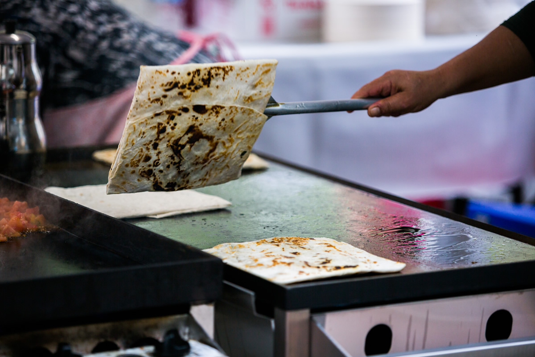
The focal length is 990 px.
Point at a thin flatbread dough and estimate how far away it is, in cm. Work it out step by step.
Position in the image: (300, 259)
Edge pixels: (206, 251), (403, 263)
Apparent size = √((403 − 206)² + (263 − 251)²) = 197 px
Physical size ≈ 27.1 cm
Distance = focal length × physical size / apparent size = 990 × 27.1 / 197 = 136.2 cm
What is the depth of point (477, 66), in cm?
170.6
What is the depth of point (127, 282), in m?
1.211
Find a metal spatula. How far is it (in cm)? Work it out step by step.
Position in the image: (317, 106)
Edge pixels: (264, 110), (378, 99)
Apparent size = √((378 − 264)² + (110 − 99)²) = 115 px
Physical size ≈ 17.9 cm
Distance = focal length × physical size / apparent size = 990 × 17.9 / 115 = 154.1 cm
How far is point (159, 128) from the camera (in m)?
1.447
